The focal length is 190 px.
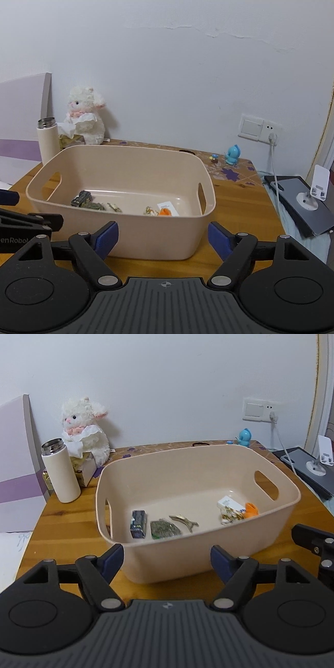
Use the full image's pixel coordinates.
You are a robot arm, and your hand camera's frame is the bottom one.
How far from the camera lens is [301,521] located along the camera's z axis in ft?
1.158

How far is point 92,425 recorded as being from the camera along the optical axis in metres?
0.519

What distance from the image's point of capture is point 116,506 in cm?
35.4

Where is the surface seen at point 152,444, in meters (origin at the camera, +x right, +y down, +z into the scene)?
(-0.053, -0.208, 0.682)

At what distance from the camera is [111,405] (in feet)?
1.870

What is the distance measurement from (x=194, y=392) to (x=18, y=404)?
2.038 ft

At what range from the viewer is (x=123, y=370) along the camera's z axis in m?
0.500

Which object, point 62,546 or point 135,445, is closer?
point 62,546

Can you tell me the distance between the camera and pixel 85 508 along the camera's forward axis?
0.421m

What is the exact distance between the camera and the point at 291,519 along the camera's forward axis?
1.183 ft

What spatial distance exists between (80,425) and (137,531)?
382mm

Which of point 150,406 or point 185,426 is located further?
point 185,426

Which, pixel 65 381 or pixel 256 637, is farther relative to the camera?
pixel 65 381

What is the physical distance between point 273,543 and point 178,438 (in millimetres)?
507

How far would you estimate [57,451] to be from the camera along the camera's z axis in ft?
1.178

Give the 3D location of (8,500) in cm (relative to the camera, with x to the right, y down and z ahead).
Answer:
(-65.9, -0.5, 59.1)

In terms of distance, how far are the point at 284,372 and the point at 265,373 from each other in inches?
4.06
